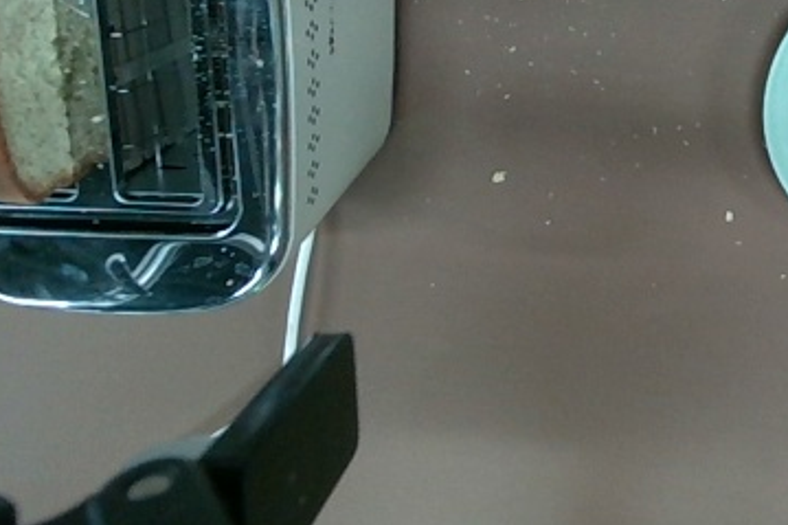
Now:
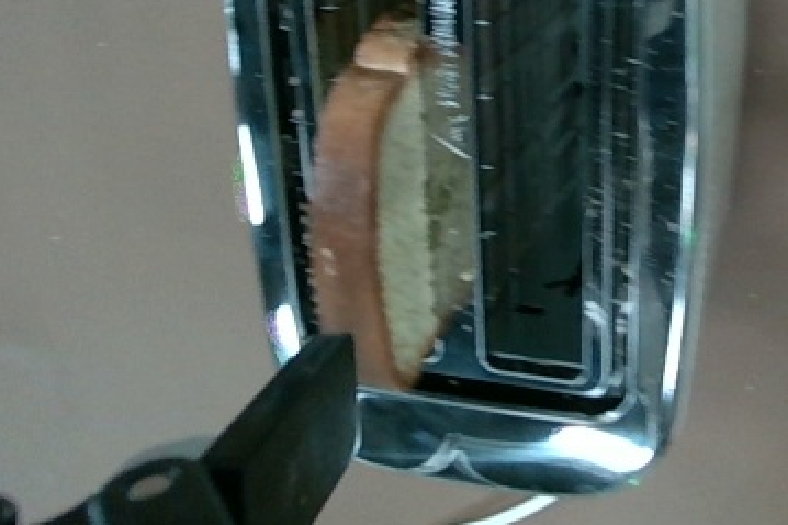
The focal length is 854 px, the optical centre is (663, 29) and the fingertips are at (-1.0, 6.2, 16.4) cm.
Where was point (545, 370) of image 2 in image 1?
[171, 199]
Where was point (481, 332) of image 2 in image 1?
[114, 169]
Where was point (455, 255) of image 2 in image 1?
[86, 103]
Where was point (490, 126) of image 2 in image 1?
[126, 3]
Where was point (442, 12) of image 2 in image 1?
out of view
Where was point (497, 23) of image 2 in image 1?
out of view
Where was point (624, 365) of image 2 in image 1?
[233, 186]
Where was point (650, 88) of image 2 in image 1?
out of view
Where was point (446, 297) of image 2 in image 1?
[81, 141]
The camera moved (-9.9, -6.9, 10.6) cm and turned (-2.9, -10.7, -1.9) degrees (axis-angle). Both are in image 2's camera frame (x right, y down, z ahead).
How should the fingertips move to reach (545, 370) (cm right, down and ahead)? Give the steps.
Same point in image 1: (171, 199)
Lens distortion: small
Corrected for the turn = (171, 199) rotated by (2.9, 10.7, 1.9) degrees = (364, 130)
Parallax in y = 130 - 370 = -240 px
Pixels from centre = 130 - 29 = 101 px
Depth = (focal length * move down - pixels from centre * move ahead) / parallax = (854 * (-6.9) - 101 * 10.6) / (-240) = (-5892.6 - 1070.6) / (-240) = -6963.2 / (-240) = 29.0 cm
Right of the camera = (x - centre x) * depth / focal length = (545 - 663) * 29.0 / 854 = -4.0 cm
Down from the camera = (y - centre y) * depth / focal length = (370 - 29) * 29.0 / 854 = 11.6 cm
From the fingertips = (right, down, depth) - fingertips = (-4.0, 11.6, 29.0) - (-1.0, 6.2, 16.4) = (-3.0, 5.4, 12.6) cm
Between the fingers? no
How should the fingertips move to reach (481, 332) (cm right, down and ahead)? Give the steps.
Same point in image 1: (114, 169)
Lens distortion: small
Corrected for the turn = (114, 169) rotated by (2.9, 10.7, 1.9) degrees = (317, 100)
Parallax in y = 100 - 332 = -232 px
Pixels from centre = 100 - 29 = 71 px
Depth = (focal length * move down - pixels from centre * move ahead) / parallax = (854 * (-6.9) - 71 * 10.6) / (-232) = (-5892.6 - 752.6) / (-232) = -6645.2 / (-232) = 28.6 cm
Right of the camera = (x - centre x) * depth / focal length = (481 - 663) * 28.6 / 854 = -6.1 cm
Down from the camera = (y - centre y) * depth / focal length = (332 - 29) * 28.6 / 854 = 10.1 cm
From the fingertips = (right, down, depth) - fingertips = (-6.1, 10.1, 28.6) - (-1.0, 6.2, 16.4) = (-5.1, 3.9, 12.2) cm
Between the fingers? no
